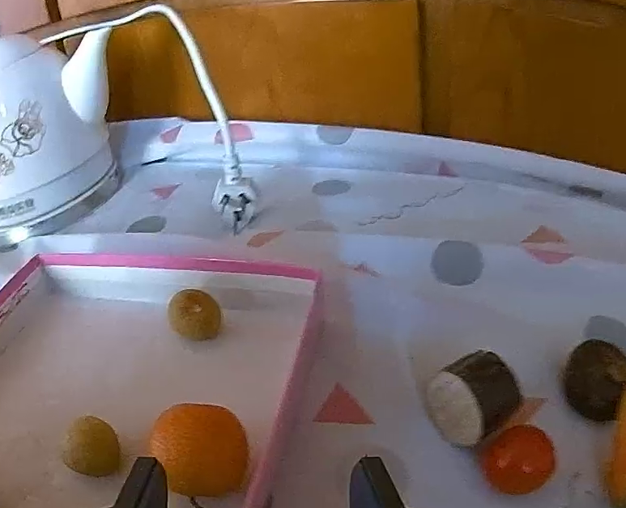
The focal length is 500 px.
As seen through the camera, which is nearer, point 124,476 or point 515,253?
point 124,476

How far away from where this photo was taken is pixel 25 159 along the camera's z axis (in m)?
0.34

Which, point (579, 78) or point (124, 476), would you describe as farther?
point (579, 78)

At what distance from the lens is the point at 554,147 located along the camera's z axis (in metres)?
0.39

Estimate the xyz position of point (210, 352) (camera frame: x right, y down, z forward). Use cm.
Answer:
(-5.2, 4.9, 24.3)

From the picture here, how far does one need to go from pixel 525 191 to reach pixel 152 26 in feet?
1.20

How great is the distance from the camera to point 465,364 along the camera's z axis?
0.20m

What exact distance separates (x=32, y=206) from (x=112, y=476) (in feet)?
0.90

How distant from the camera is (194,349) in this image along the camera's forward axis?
0.24 meters

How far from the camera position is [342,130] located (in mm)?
408

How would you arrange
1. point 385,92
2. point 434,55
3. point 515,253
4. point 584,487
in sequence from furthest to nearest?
1. point 385,92
2. point 434,55
3. point 515,253
4. point 584,487

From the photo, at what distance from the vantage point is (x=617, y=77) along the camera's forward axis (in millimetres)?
335

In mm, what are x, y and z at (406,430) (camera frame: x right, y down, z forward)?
(43, 76, 207)

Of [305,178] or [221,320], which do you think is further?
[305,178]

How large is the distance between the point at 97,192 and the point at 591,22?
0.44m

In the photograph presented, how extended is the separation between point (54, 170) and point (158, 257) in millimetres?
171

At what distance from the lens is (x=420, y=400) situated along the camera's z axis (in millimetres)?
220

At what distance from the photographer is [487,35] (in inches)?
14.19

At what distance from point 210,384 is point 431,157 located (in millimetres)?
268

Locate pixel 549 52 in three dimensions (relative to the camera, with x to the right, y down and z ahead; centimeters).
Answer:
(19.2, -16.8, 34.9)

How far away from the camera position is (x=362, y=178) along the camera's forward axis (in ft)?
1.30

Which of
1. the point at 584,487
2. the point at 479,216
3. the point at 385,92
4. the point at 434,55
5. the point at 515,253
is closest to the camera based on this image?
the point at 584,487

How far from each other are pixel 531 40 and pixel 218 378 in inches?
13.62
